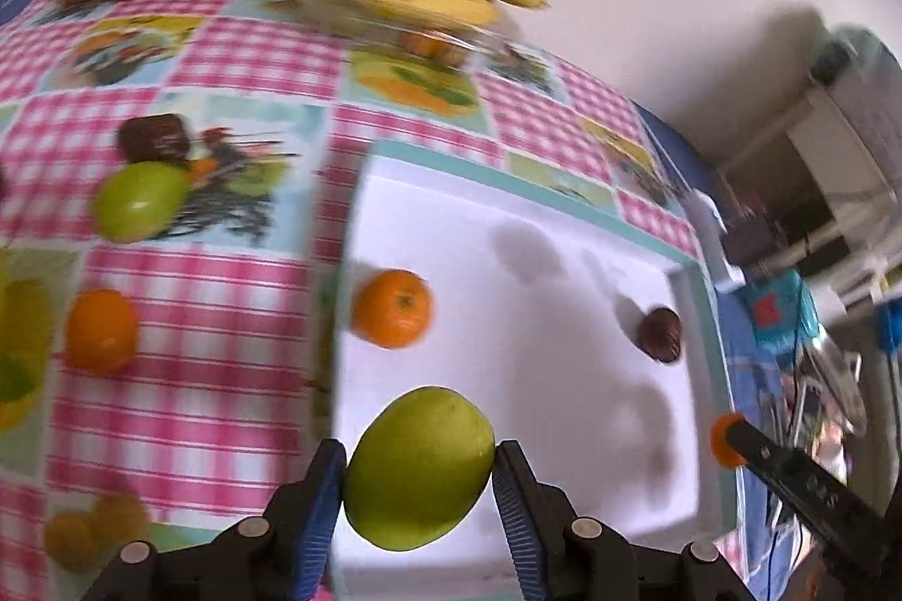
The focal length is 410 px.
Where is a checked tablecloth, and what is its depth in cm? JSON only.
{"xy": [194, 419], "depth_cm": 15.7}
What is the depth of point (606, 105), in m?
0.401
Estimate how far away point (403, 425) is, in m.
0.103
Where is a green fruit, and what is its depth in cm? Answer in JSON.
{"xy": [418, 467], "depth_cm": 9.7}
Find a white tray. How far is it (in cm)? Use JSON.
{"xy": [542, 352], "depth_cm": 23.0}
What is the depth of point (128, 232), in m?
0.151
